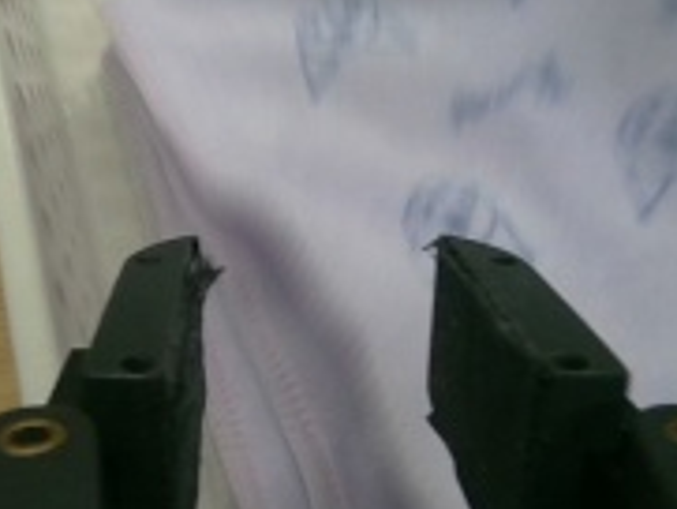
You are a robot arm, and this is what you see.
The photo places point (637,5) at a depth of 24 centimetres.
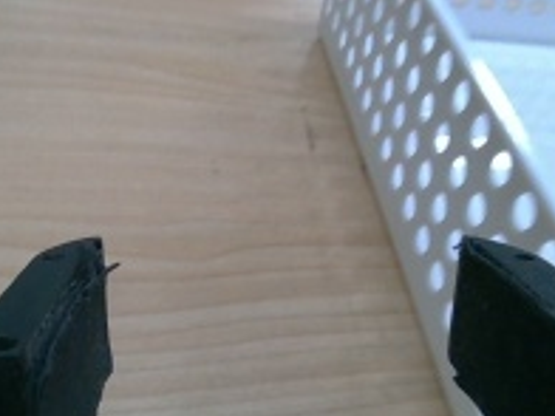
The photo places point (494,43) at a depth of 36 centimetres.
